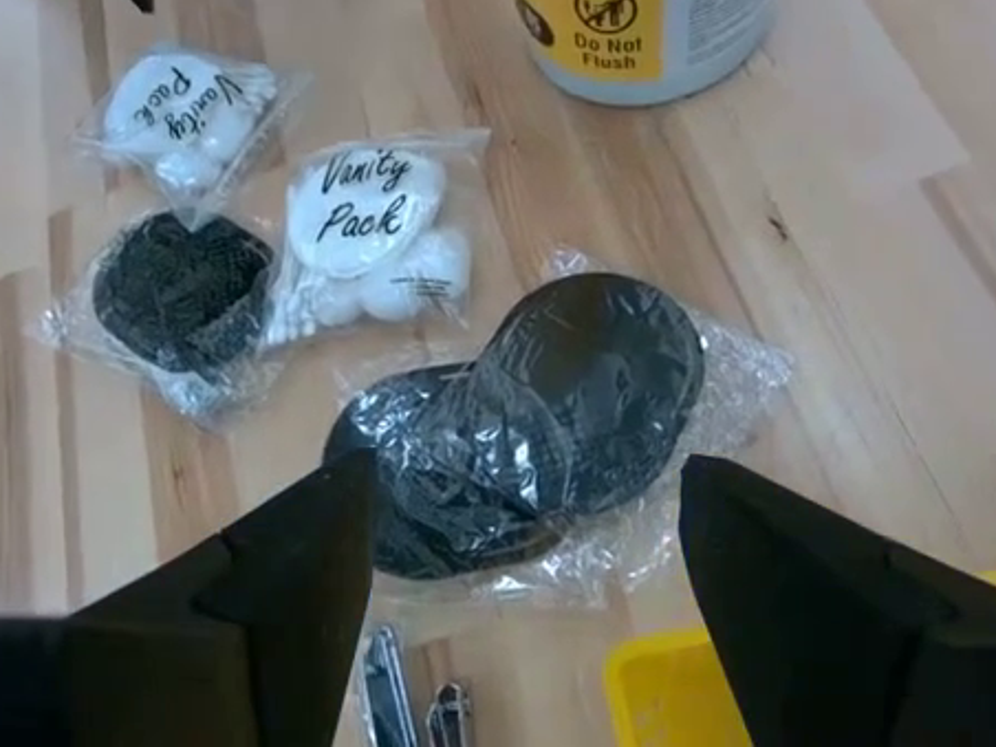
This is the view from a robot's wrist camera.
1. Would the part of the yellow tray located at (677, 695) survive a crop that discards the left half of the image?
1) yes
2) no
1)
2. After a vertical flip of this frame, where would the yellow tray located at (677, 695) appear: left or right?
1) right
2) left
1)
